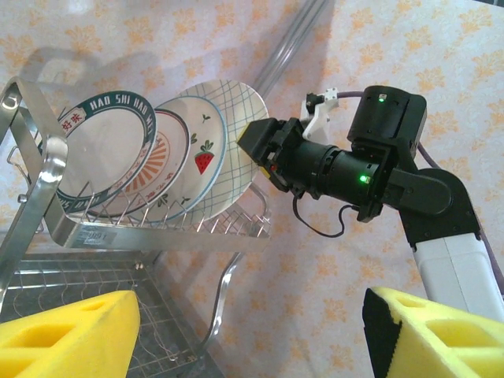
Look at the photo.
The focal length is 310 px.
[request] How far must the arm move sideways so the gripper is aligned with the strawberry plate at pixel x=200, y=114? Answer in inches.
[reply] left by 3.1
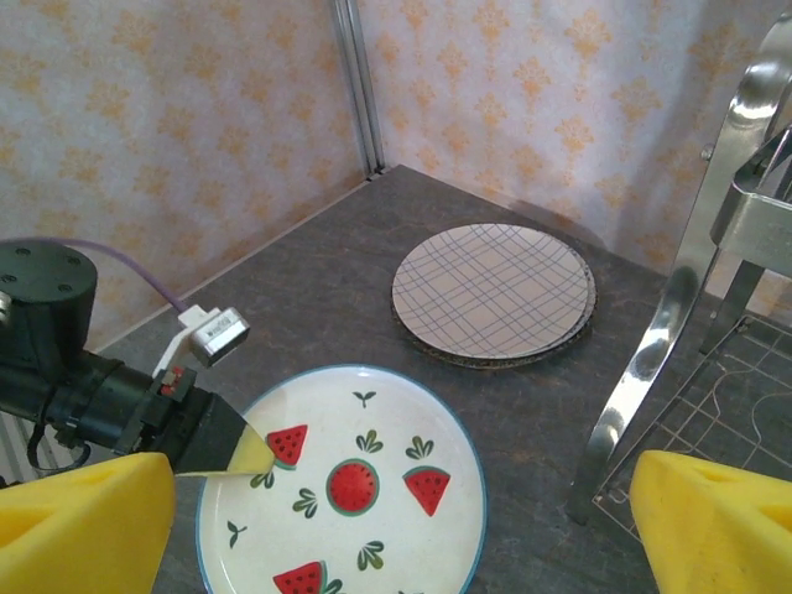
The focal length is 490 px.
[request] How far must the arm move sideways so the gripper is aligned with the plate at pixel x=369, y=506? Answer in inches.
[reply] left by 0.9
